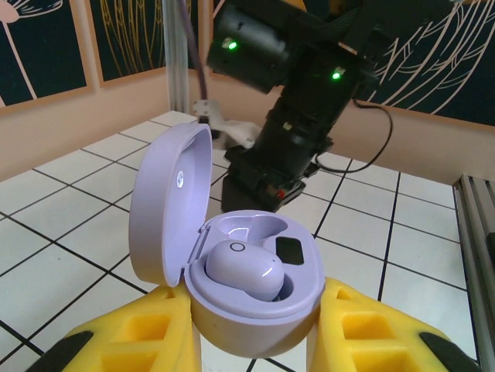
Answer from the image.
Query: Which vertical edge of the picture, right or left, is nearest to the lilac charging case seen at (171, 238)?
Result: left
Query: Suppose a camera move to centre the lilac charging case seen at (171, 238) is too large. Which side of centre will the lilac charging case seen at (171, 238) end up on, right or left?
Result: right
